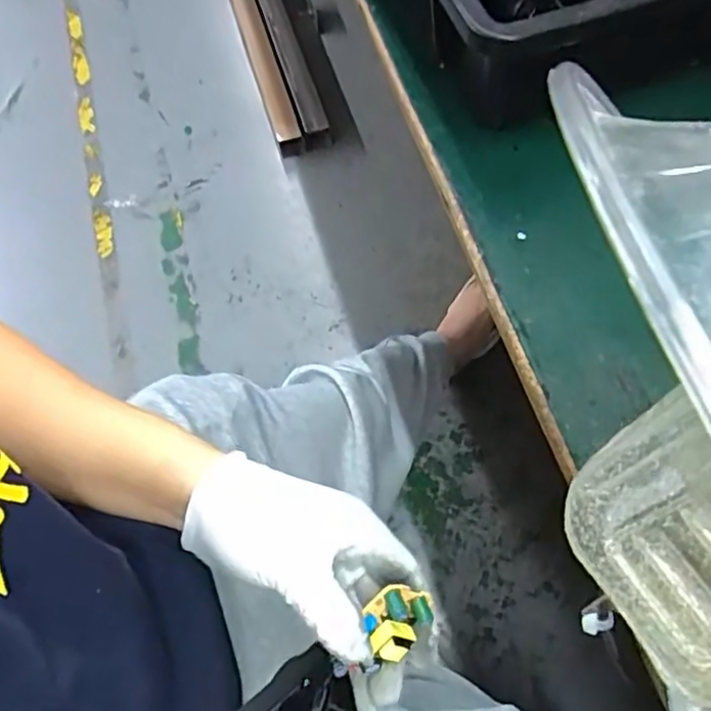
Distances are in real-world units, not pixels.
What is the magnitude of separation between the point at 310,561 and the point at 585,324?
0.182 meters

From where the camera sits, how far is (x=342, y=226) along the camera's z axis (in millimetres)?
1344

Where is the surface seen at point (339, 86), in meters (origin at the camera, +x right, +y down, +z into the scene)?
(-0.031, -0.561, 1.375)

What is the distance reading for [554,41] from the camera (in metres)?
0.319

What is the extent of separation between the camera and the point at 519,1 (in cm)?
33.3

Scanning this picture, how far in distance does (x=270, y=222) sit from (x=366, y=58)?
37.8 cm

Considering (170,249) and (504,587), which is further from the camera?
(170,249)

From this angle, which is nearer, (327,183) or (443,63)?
(443,63)

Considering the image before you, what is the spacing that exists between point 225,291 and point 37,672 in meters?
0.979

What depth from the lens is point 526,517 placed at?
0.964 metres

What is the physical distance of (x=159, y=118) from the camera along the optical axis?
140.4 centimetres

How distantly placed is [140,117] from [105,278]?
393mm

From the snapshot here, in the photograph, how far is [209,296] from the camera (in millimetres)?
1246

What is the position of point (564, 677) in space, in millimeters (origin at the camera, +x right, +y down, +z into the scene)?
(292, 451, 886)

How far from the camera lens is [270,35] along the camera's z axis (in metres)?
1.467

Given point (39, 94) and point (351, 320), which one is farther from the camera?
point (39, 94)

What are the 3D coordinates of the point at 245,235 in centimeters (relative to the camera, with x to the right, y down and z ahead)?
(-20.7, -22.7, 126.8)

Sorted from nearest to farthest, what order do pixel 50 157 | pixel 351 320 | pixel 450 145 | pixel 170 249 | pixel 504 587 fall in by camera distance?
pixel 450 145, pixel 504 587, pixel 351 320, pixel 170 249, pixel 50 157

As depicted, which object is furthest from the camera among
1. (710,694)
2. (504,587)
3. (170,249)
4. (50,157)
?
(50,157)

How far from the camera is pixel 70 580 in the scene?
330 mm

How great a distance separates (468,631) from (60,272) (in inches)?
39.10

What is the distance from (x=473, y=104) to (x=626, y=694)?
82.8 cm

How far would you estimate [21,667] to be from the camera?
285 mm
